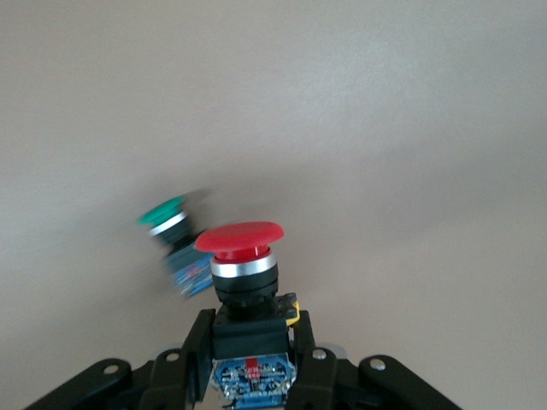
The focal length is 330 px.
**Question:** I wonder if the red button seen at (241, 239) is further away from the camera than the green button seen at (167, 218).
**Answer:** No

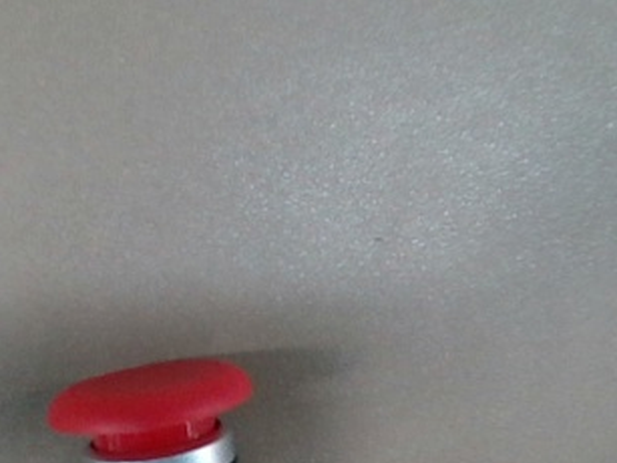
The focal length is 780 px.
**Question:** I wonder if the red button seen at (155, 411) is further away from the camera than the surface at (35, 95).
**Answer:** No

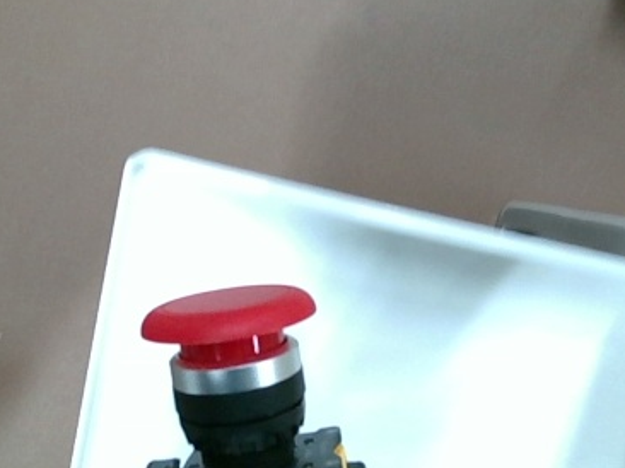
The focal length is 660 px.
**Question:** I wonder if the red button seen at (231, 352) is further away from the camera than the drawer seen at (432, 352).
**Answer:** No

